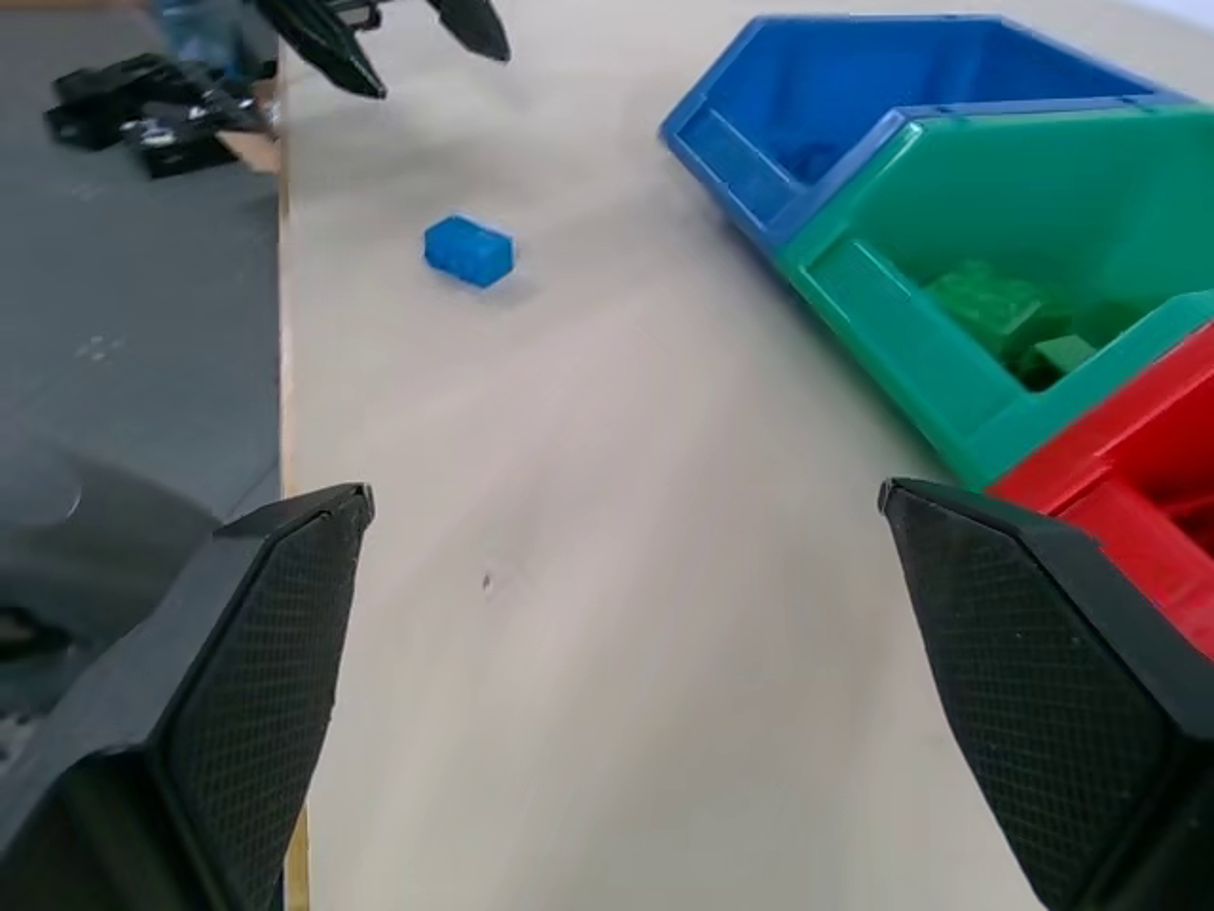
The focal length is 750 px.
(1) What's the minimum gripper opening that fits around the blue block seen at x=469, y=251? In cm, please.
Solution: about 2.4cm
(2) In the real world, how long is the blue block seen at x=469, y=251? In cm, please.
Solution: about 3.6cm
(3) Let me know the depth of the blue block seen at x=469, y=251. In cm, please.
Solution: about 29.1cm
